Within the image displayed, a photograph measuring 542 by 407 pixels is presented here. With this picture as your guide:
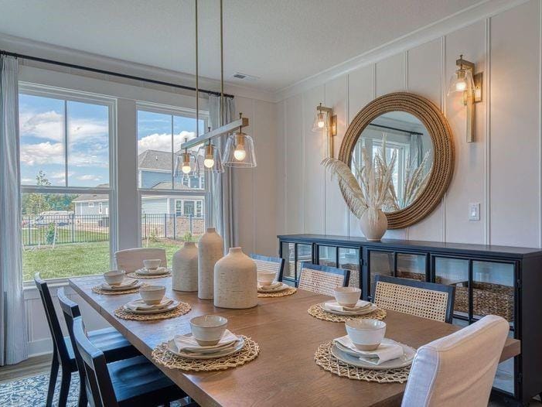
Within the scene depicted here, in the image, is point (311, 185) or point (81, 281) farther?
point (311, 185)

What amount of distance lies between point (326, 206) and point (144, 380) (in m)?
2.83

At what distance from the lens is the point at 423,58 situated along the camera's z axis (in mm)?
3257

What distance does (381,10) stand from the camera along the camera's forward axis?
2.85 metres

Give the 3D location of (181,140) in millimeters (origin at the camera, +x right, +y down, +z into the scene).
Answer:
(-1007, -706, 4248)

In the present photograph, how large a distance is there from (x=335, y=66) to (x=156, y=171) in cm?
218

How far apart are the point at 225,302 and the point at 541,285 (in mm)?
2018

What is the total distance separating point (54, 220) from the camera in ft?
11.6

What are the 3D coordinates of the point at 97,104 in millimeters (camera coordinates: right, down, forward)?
(-1727, -990, 3749)

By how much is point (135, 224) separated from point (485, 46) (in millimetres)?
3422

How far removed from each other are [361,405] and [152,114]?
12.3ft

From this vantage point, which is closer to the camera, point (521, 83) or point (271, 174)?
point (521, 83)

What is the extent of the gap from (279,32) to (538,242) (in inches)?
96.8

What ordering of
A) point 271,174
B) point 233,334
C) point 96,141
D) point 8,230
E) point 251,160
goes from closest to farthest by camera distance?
1. point 233,334
2. point 251,160
3. point 8,230
4. point 96,141
5. point 271,174

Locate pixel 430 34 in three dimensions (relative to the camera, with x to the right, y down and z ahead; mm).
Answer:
(1299, -1380, 3170)

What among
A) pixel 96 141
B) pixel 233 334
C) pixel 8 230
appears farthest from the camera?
pixel 96 141

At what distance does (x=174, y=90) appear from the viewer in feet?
13.6

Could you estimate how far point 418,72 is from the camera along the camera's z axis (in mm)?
3293

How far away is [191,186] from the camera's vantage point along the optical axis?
4.37 meters

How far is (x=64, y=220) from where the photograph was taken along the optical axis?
11.8 ft

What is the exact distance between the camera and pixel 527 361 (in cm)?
234

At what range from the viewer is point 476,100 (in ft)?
9.48

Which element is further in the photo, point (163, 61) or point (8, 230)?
point (163, 61)
